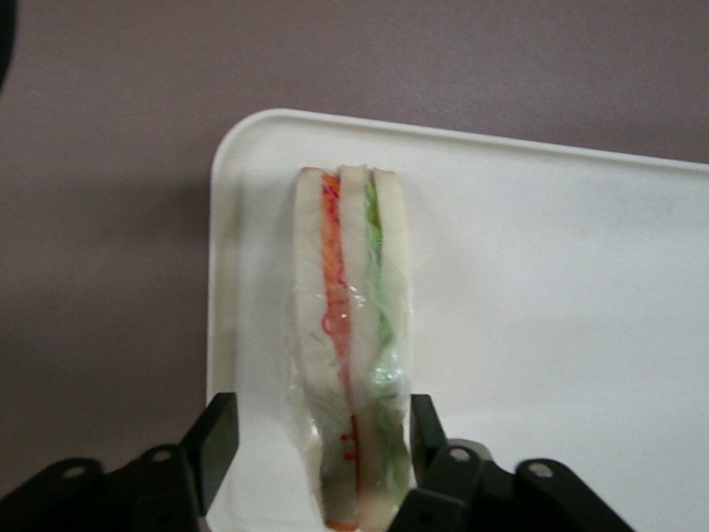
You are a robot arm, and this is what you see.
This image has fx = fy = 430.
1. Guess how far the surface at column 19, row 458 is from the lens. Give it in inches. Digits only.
10
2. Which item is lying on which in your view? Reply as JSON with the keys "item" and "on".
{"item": "sandwich", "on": "tray"}
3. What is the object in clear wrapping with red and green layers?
It is a wrapped sandwich.
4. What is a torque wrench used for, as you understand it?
A torque wrench is used to tighten bolts or nuts to a set torque.
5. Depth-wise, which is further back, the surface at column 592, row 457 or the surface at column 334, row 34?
surface at column 592, row 457
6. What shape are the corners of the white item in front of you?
The visible corner is rounded.
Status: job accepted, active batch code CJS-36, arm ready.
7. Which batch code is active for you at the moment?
The active batch code is CJS-36.
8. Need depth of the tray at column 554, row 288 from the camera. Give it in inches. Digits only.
9
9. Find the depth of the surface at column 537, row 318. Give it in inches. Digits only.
10
